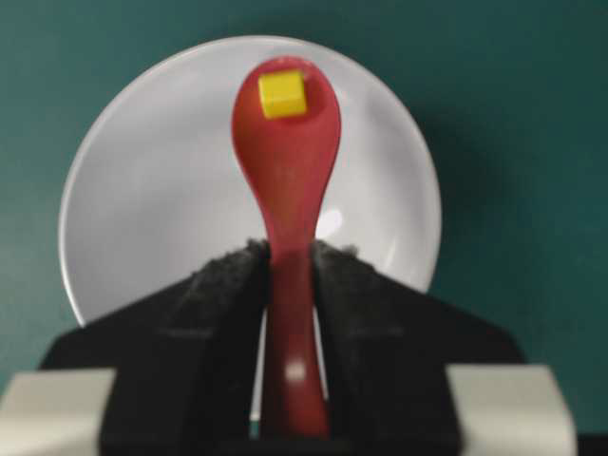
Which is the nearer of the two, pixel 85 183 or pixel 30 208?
pixel 85 183

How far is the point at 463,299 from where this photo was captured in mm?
286

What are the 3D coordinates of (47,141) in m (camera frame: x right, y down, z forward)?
(-0.138, -0.052, 0.338)

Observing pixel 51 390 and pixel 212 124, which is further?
pixel 212 124

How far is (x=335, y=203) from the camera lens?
0.285m

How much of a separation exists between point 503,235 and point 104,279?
0.596 ft

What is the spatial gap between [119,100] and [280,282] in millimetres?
146

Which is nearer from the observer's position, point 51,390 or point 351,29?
point 51,390

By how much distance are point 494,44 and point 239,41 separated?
0.447 ft

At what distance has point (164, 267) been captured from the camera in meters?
0.283

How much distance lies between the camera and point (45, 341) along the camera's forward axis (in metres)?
0.311

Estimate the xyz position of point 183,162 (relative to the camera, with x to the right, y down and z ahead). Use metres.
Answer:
(-0.055, -0.035, 0.291)

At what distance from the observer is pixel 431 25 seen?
1.050 ft

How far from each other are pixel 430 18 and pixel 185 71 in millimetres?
136

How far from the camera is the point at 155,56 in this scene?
33.9cm

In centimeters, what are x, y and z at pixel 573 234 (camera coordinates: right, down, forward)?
(12.7, -0.1, 28.8)

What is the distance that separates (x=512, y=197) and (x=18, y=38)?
0.287 meters

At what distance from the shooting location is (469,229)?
294mm

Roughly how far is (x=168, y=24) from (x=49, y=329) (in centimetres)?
17.6

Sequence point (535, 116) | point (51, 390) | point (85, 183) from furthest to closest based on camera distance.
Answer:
point (535, 116) → point (85, 183) → point (51, 390)

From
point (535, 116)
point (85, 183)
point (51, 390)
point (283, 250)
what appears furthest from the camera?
point (535, 116)

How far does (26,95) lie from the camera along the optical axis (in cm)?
34.6

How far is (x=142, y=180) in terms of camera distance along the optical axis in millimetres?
281
